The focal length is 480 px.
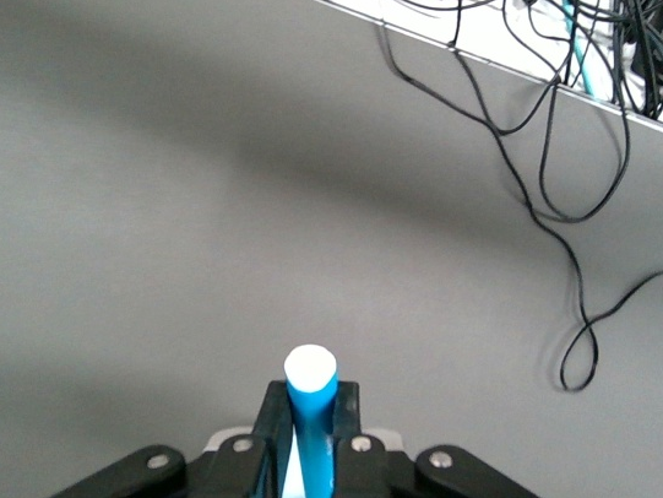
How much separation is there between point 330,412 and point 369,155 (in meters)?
0.37

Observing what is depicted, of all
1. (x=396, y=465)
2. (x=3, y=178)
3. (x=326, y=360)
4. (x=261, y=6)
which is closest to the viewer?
(x=396, y=465)

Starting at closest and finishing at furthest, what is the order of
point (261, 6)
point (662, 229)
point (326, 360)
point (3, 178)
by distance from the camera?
point (326, 360) < point (3, 178) < point (261, 6) < point (662, 229)

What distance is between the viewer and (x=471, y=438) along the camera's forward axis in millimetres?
475

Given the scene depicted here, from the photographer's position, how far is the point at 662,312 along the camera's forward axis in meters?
0.52

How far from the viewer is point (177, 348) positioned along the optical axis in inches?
17.52

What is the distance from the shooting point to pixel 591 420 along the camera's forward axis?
495mm

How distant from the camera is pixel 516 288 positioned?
0.50 m

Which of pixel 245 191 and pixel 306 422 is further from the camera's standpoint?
pixel 245 191

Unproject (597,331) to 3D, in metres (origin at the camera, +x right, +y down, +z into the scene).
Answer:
(0.286, 0.089, 0.506)

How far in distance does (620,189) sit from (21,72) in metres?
0.63

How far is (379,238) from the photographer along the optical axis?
483 millimetres

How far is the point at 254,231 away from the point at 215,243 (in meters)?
0.04

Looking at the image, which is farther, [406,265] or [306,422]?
[406,265]

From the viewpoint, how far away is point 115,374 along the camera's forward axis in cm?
43.5

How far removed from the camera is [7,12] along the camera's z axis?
1.485 ft

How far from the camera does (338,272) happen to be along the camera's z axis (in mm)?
473

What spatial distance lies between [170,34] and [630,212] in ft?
1.73

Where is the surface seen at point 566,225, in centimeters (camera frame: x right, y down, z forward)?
(25.6, -2.6, 51.3)

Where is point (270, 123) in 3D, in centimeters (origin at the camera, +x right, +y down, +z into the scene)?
(-6.2, -12.7, 47.8)

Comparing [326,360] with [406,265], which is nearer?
[326,360]

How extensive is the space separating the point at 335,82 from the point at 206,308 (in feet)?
0.86

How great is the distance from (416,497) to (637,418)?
0.52m
